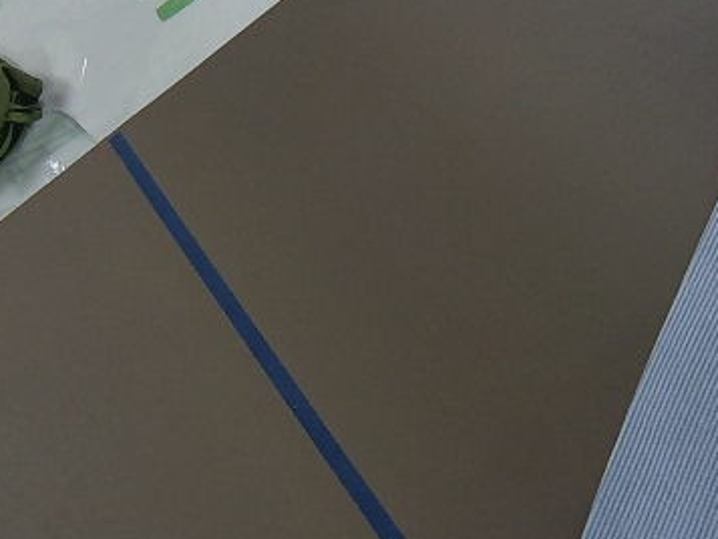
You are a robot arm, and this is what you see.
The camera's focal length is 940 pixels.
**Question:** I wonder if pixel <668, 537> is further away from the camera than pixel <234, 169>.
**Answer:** no

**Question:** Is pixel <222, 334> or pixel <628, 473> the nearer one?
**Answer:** pixel <628, 473>

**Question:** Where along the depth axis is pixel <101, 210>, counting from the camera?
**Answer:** approximately 587 mm

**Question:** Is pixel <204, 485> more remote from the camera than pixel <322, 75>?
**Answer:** no

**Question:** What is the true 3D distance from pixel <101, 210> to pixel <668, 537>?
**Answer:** approximately 378 mm

